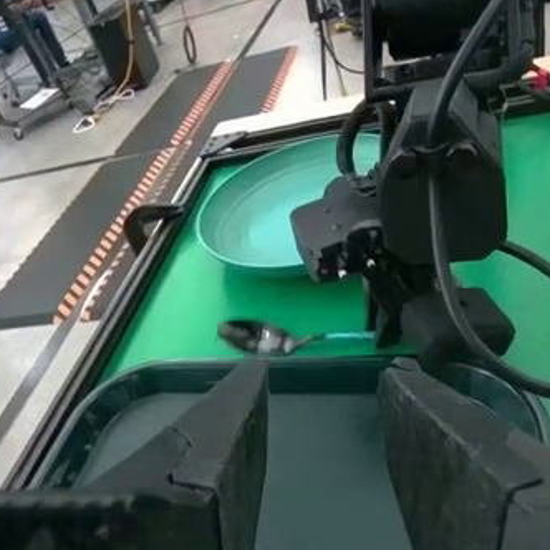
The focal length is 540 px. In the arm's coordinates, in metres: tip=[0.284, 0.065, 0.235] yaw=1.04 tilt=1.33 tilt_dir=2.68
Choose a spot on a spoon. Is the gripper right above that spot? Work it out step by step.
Spoon: at (274, 335)
Going straight down, the gripper lands: below the image
Offset right in the image ≈ -0.073 m
Offset up in the image ≈ 0.280 m
Image right, in the arm's axes = (cos(yaw), sin(yaw)) = (cos(1.04), sin(1.04)) = (0.506, 0.862)
Image up, in the arm's axes = (-sin(yaw), cos(yaw)) = (-0.862, 0.506)
Move = offset right * image right + offset up * image up = -0.073 * (0.506, 0.862) + 0.280 * (-0.862, 0.506) = (-0.278, 0.079) m
New position = tip + move = (0.284, 0.065) + (-0.278, 0.079) = (0.006, 0.144) m
Distance to move = sqrt((-0.278)^2 + 0.079^2) = 0.289 m
Lined up (within 0.02 m)? 0.289 >= 0.02, so no
